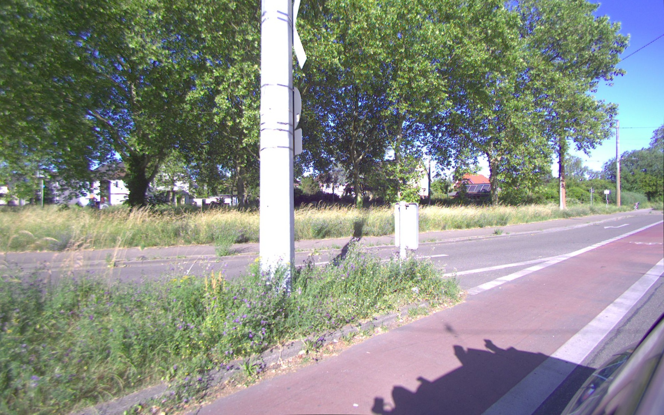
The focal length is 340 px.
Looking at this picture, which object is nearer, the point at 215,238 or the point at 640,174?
the point at 215,238

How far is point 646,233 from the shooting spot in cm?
1513

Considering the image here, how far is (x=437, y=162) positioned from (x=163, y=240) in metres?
26.5

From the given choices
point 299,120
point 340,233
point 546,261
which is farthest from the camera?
point 340,233

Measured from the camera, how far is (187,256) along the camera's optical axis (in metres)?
9.68

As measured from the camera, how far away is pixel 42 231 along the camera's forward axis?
10899mm

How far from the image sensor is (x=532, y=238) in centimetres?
1412

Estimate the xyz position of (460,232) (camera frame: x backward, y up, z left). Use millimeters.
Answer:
(-15552, -1268, -6020)

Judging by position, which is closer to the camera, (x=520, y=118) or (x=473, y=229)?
(x=473, y=229)

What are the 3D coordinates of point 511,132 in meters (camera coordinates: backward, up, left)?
(-23.02, 4.59, -12.34)

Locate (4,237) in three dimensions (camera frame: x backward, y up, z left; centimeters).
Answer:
(-1027, -98, 967)

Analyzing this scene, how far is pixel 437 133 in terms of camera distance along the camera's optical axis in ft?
106

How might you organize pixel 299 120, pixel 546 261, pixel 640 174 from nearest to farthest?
1. pixel 299 120
2. pixel 546 261
3. pixel 640 174

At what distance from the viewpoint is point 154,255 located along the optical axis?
9.42 meters

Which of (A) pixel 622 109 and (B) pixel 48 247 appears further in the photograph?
(A) pixel 622 109

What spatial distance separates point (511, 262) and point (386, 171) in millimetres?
21100

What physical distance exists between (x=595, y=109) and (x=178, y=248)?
25.4 metres

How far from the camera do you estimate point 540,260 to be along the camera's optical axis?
888 centimetres

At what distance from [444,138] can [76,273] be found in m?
31.2

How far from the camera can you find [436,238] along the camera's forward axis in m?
13.4

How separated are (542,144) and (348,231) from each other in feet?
68.5

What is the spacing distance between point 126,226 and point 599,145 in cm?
3207

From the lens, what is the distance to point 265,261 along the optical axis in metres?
9.22
